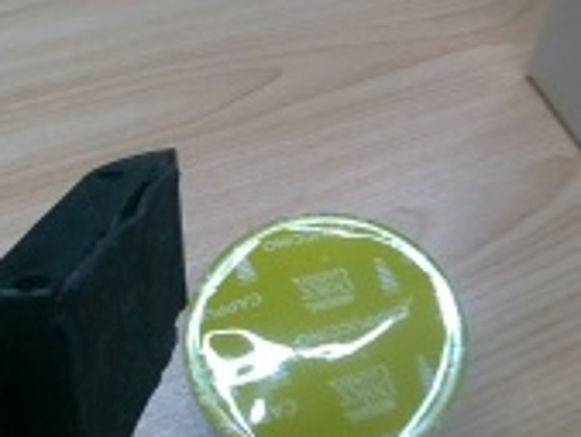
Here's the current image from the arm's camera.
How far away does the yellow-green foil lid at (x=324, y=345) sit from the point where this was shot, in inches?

Depth: 5.5 in.

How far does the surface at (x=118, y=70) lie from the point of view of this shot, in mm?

I'd estimate 225 mm.

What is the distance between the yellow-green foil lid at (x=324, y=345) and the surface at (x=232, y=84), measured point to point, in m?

Close to 0.108 m.

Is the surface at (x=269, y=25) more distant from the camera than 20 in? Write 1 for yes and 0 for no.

0

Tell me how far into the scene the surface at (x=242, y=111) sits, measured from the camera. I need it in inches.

The camera is 8.6 in from the surface at (x=242, y=111).

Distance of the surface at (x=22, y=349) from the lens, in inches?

About 2.8 in from the camera.

